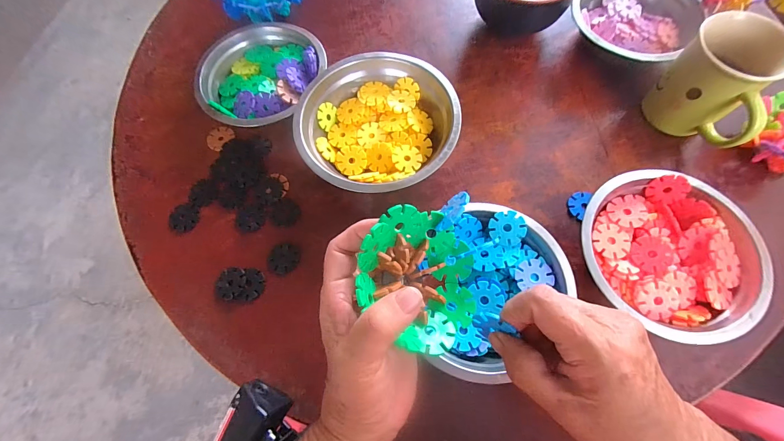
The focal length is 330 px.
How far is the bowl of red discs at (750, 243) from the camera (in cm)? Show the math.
Edges: (584, 256), (771, 256)
Actual size ≈ 16.9 cm
Size in the image = 771 − 584 = 187 px
Distance = focal length × actual size ÷ size in the image = 330 × 16.9 ÷ 187 = 29.8 cm
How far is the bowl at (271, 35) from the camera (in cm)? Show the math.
Edges: (197, 67), (327, 67)
Actual size ≈ 15.3 cm
Size in the image = 327 − 197 = 130 px
Distance = focal length × actual size ÷ size in the image = 330 × 15.3 ÷ 130 = 38.8 cm
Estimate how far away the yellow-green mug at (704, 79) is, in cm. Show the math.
Edges: (659, 79), (783, 79)
Actual size ≈ 12.6 cm
Size in the image = 783 − 659 = 124 px
Distance = focal length × actual size ÷ size in the image = 330 × 12.6 ÷ 124 = 33.5 cm
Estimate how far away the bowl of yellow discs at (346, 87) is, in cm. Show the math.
Edges: (292, 122), (461, 122)
Actual size ≈ 18.1 cm
Size in the image = 461 − 292 = 169 px
Distance = focal length × actual size ÷ size in the image = 330 × 18.1 ÷ 169 = 35.3 cm
